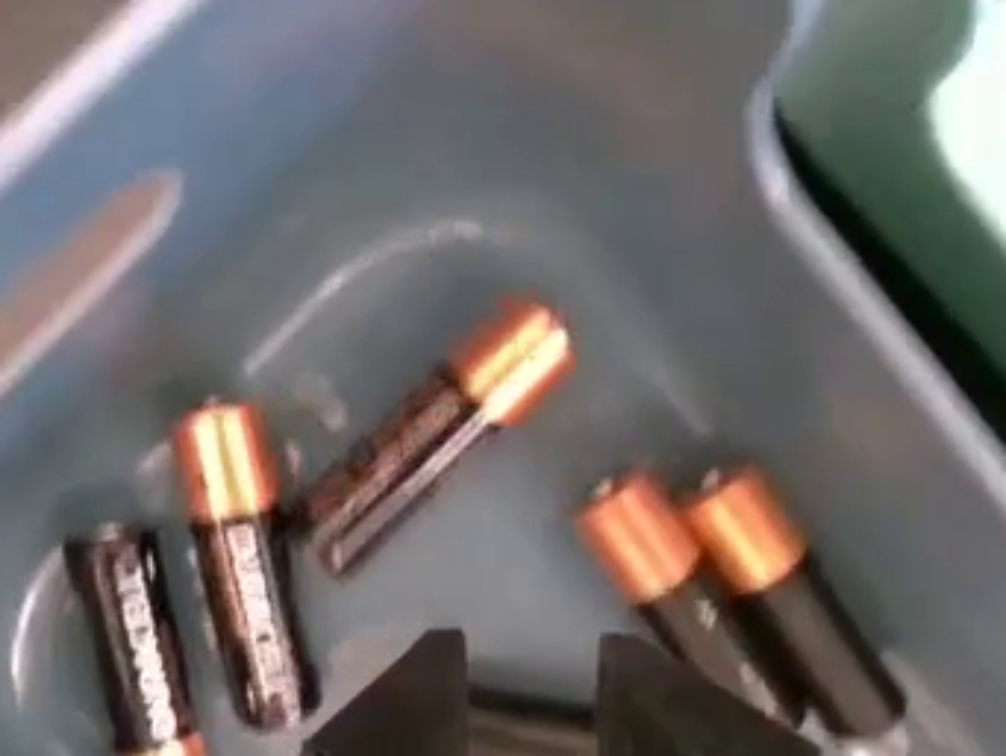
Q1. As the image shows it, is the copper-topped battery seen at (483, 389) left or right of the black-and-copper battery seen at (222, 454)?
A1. right

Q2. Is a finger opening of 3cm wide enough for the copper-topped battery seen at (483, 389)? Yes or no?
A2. yes

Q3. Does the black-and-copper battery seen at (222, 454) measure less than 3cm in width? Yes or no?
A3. yes

